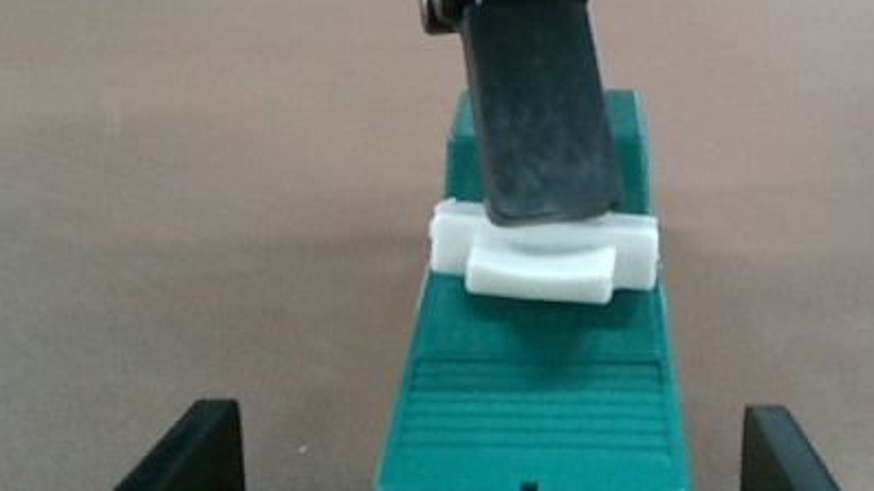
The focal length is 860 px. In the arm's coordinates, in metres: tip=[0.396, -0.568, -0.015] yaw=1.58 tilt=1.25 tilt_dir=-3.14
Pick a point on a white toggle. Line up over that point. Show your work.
White toggle: at (547, 252)
Where the gripper would land: (497, 453)
Offset right in the picture ~ 0.010 m
Offset up in the picture ~ -0.001 m
Picture right, in the arm's axes = (cos(yaw), sin(yaw)) = (cos(1.58), sin(1.58)) = (-0.009, 1.000)
Picture up, in the arm's axes = (-sin(yaw), cos(yaw)) = (-1.000, -0.009)
Move = offset right * picture right + offset up * picture up = 0.010 * (-0.009, 1.000) + (-0.001) * (-1.000, -0.009) = (0.001, 0.010) m
Goal = tip + move = (0.396, -0.568) + (0.001, 0.010) = (0.397, -0.558) m
Length of the move = sqrt(0.001**2 + 0.010**2) = 0.010 m
Already lined up (within 0.02 m)? 0.010 < 0.02, so yes
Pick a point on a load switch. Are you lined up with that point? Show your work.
Load switch: at (533, 419)
Where the gripper would land: (497, 453)
Offset right in the picture ~ 0.008 m
Offset up in the picture ~ -0.028 m (measured parallel to the ground, though from here the point appears above the landing spot)
Picture right, in the arm's axes = (cos(yaw), sin(yaw)) = (cos(1.58), sin(1.58)) = (-0.009, 1.000)
Picture up, in the arm's axes = (-sin(yaw), cos(yaw)) = (-1.000, -0.009)
Move = offset right * picture right + offset up * picture up = 0.008 * (-0.009, 1.000) + (-0.028) * (-1.000, -0.009) = (0.028, 0.008) m
Goal = tip + move = (0.396, -0.568) + (0.028, 0.008) = (0.424, -0.560) m
Length of the move = sqrt(0.028**2 + 0.008**2) = 0.029 m
Lined up (within 0.02 m)? 0.029 >= 0.02, so no
